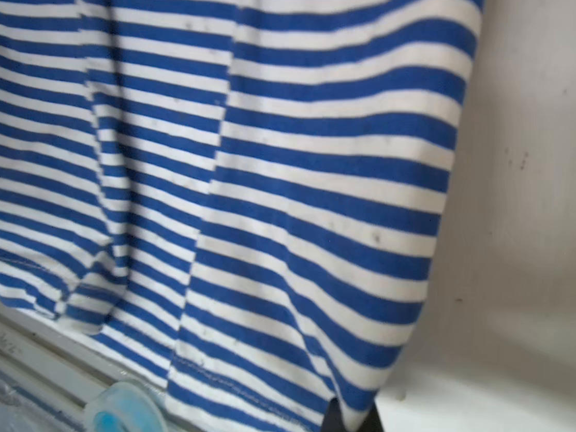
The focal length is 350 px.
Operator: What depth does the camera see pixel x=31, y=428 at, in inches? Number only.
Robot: 11.1
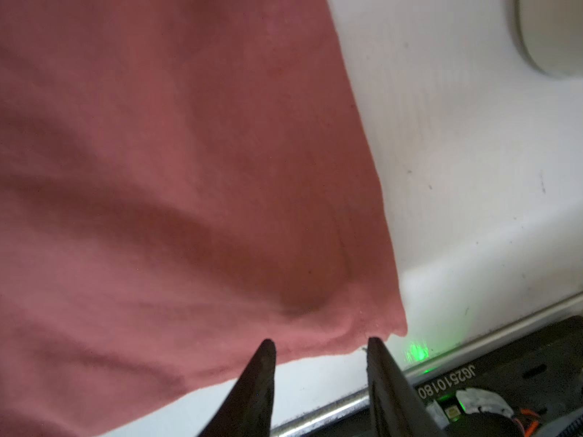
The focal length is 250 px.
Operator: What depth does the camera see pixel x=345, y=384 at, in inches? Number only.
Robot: 5.4
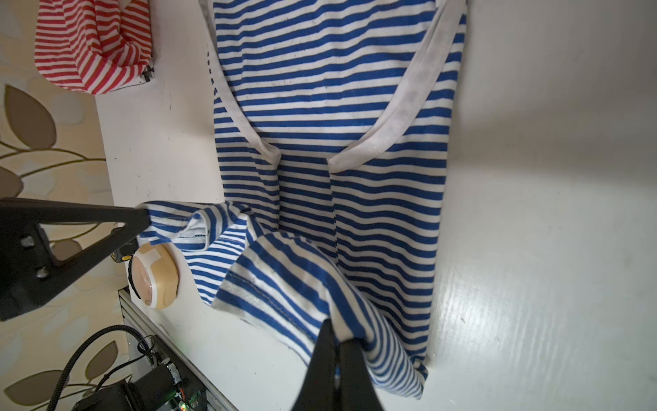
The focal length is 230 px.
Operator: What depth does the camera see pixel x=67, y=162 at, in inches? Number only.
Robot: 20.0
